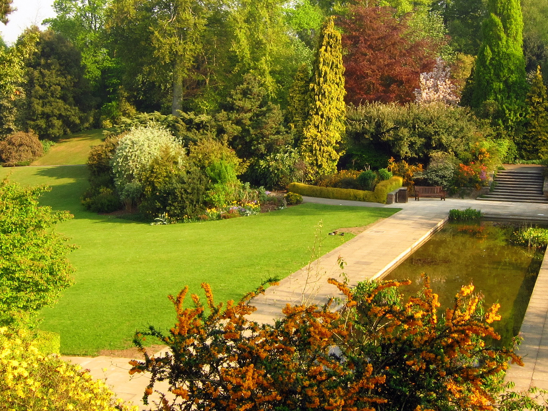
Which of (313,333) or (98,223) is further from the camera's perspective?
(98,223)

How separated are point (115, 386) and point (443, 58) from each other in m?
29.7

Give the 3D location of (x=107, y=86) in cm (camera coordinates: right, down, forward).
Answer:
(-1186, -853, 4282)

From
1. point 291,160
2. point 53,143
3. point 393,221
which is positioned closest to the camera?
point 393,221

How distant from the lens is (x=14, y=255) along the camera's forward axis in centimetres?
761

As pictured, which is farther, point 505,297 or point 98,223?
point 98,223

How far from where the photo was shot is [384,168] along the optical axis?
23.4m

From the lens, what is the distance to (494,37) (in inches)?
1072

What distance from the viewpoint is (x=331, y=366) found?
3.53 metres

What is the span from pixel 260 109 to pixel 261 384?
23083mm

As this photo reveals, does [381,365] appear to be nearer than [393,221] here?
Yes

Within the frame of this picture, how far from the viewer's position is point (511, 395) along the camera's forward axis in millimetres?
3859

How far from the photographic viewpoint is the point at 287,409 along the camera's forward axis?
325 cm

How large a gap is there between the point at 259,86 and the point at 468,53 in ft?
54.1

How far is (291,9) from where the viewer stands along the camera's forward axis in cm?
3528

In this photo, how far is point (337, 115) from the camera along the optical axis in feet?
80.1

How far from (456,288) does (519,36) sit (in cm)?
2060

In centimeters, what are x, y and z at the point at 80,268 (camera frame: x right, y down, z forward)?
(-419, 135, 1336)

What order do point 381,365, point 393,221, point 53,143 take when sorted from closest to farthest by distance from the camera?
point 381,365 → point 393,221 → point 53,143

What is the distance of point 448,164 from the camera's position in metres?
22.2

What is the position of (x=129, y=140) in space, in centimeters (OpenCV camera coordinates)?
(-542, -248, 2263)

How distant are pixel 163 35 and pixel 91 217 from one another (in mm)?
13177

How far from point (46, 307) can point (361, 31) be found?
22.6 meters
